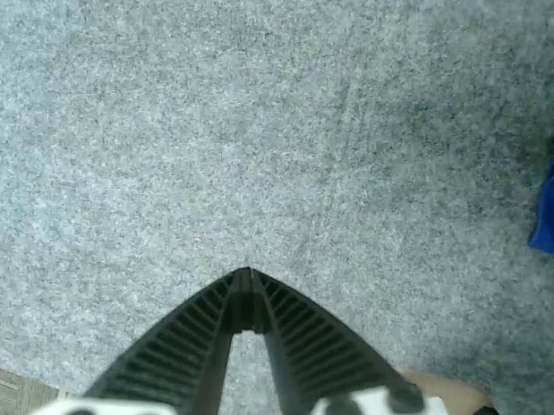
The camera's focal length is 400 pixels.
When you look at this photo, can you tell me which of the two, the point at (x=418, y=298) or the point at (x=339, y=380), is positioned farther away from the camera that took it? The point at (x=418, y=298) is more distant.
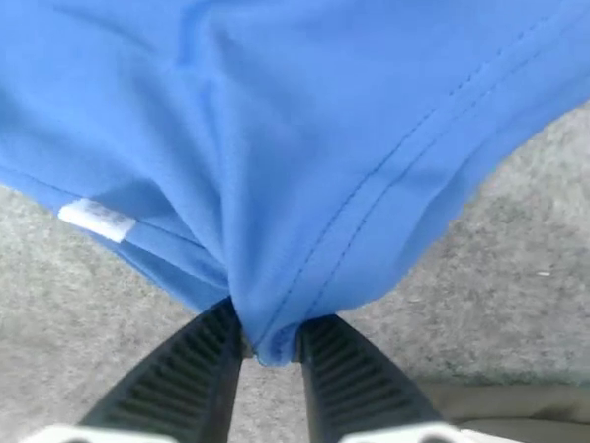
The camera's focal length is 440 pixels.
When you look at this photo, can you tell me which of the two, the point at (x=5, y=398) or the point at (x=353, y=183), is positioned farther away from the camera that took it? The point at (x=5, y=398) is more distant.
